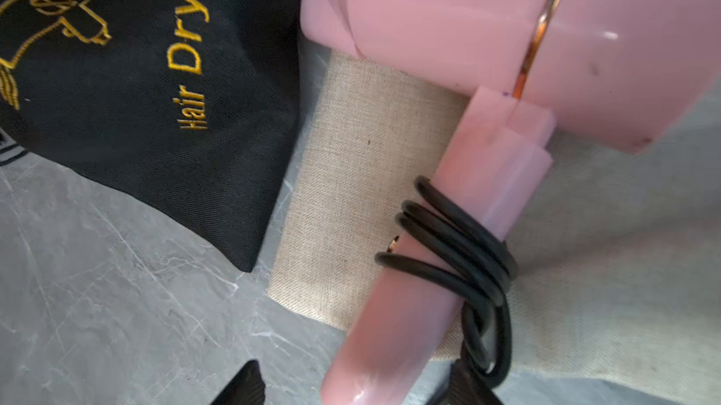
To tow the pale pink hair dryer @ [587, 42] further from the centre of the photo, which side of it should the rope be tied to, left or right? Right
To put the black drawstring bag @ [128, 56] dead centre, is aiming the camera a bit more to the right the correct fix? No
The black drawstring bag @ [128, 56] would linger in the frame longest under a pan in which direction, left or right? Left
